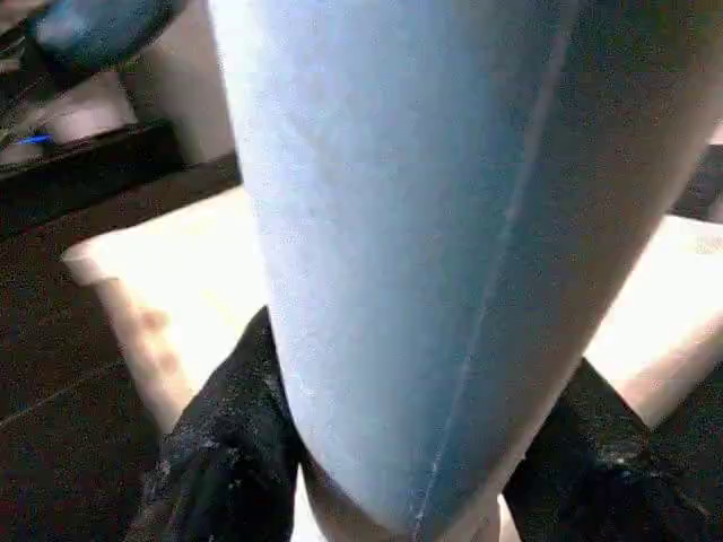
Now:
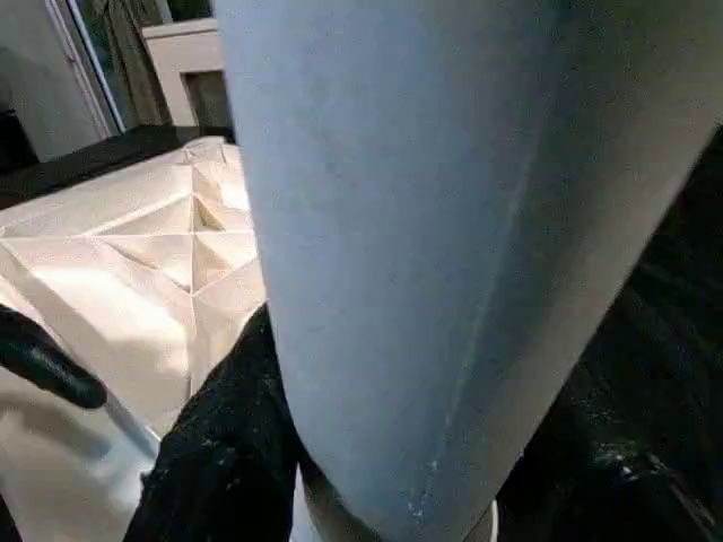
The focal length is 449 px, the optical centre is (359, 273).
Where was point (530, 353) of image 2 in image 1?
on the gripper
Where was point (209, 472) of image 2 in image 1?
on the gripper
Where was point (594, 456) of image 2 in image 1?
on the gripper
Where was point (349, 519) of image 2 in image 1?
on the gripper
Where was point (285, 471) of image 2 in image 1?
on the gripper
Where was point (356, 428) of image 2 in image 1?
moved
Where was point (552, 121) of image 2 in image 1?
on the gripper
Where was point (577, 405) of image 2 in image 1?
on the gripper
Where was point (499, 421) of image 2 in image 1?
on the gripper
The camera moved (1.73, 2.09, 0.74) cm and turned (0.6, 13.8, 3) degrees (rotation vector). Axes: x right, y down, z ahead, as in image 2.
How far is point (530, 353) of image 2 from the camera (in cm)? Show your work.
Same point in image 1: it moves with the camera, so can't triangulate
Depth by eye ≈ 5.3 cm
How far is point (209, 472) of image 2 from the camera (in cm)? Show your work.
Same point in image 1: it moves with the camera, so can't triangulate
Depth by eye ≈ 6.0 cm
